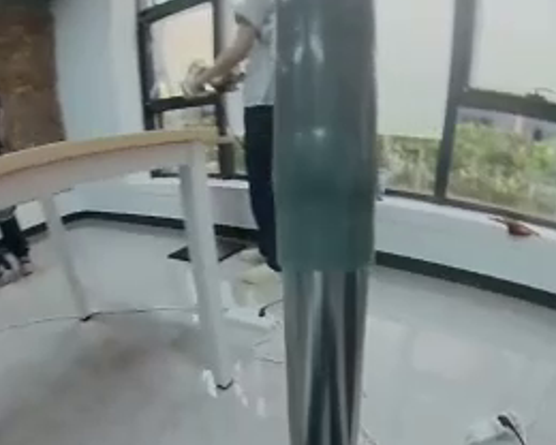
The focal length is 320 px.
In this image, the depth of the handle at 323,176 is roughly 7.1 centimeters.
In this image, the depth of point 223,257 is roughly 203.7 centimeters.
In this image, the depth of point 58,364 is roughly 104.6 centimeters.
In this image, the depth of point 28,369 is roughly 102.0 centimeters.
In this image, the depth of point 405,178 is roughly 205.6 centimeters.
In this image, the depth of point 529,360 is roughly 97.4 centimeters.
